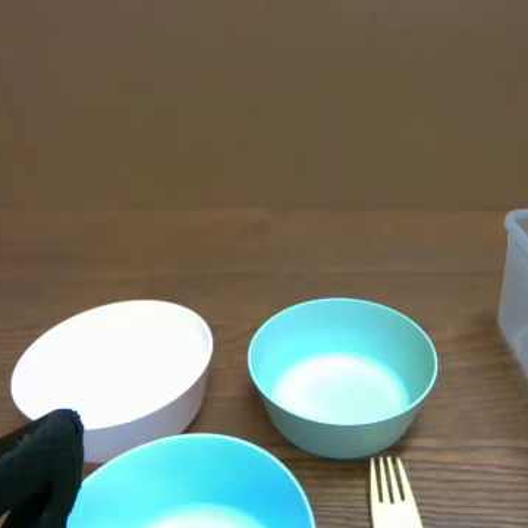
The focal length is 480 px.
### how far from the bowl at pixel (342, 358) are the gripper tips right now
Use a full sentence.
Distance from the claw tips to the bowl at pixel (342, 358) is estimated at 264 millimeters.

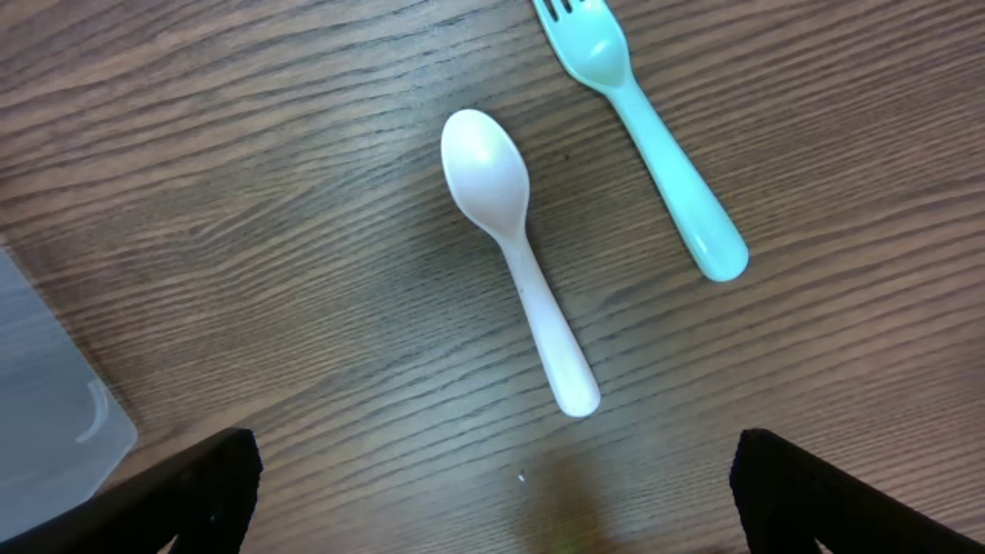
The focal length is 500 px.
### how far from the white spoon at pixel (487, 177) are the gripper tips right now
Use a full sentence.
Distance from the claw tips to the white spoon at pixel (487, 177) is estimated at 131 millimeters.

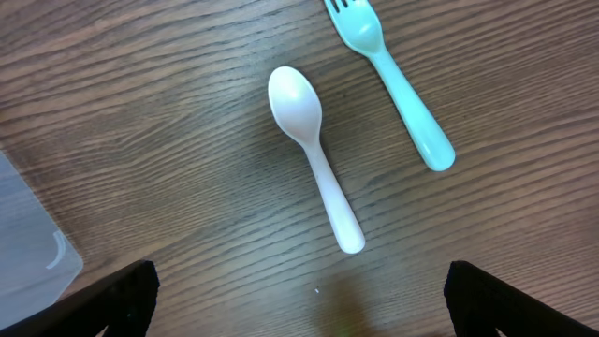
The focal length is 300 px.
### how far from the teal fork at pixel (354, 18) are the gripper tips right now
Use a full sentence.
Distance from the claw tips to the teal fork at pixel (354, 18) is estimated at 163 millimeters.

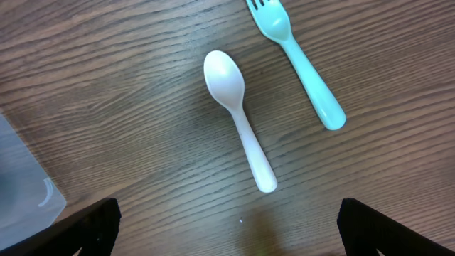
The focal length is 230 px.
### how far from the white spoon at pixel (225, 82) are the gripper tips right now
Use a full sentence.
Distance from the claw tips to the white spoon at pixel (225, 82) is estimated at 131 millimeters.

